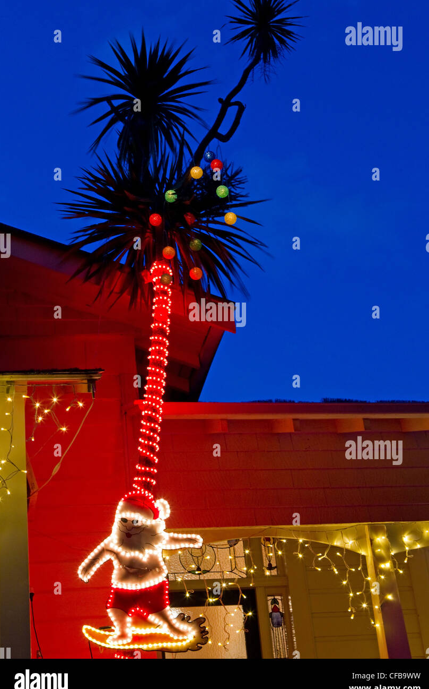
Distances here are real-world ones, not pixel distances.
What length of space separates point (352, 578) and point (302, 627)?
1.12 meters

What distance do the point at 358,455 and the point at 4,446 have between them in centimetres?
408

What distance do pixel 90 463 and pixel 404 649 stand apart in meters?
3.74

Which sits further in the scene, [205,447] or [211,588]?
[211,588]

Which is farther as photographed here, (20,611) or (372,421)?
(372,421)

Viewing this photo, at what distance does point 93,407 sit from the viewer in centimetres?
767

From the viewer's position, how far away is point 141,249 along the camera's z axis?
7.51m

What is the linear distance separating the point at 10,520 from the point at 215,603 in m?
6.34

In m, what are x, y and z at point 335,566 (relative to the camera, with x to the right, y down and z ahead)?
(1.95, 3.56, 11.38)

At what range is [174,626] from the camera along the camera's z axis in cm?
552

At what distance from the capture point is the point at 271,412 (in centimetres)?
752

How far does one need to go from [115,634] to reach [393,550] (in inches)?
143

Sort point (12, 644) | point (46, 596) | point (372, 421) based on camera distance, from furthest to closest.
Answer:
point (372, 421) → point (46, 596) → point (12, 644)

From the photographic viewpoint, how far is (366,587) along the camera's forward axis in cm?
1103

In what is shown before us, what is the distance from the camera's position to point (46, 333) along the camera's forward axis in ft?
26.7

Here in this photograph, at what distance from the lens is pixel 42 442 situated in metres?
7.49

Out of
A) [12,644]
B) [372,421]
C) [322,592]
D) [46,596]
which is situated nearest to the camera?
[12,644]

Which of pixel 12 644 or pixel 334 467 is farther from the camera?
pixel 334 467

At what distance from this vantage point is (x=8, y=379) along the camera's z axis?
5494mm

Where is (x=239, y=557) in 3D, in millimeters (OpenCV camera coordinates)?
(405, 3377, 11274)

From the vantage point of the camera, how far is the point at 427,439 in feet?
27.4

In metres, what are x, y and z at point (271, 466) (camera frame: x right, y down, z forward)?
(0.62, 1.34, 7.76)

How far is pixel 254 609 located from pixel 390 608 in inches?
154
